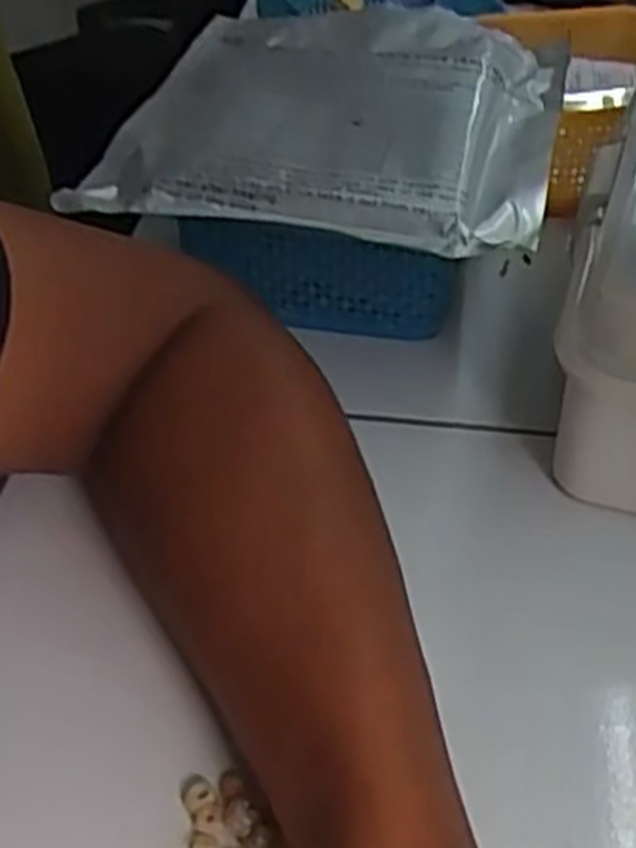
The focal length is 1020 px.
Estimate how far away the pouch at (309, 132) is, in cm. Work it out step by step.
Opposite edges: (58, 190), (538, 245)
True span ~ 23.0 cm
Span in pixels = sqrt((538 - 58)**2 + (245 - 190)**2) = 483 px
Depth = focal length * true span / span in pixels = 1020 * 23.0 / 483 = 48.6 cm
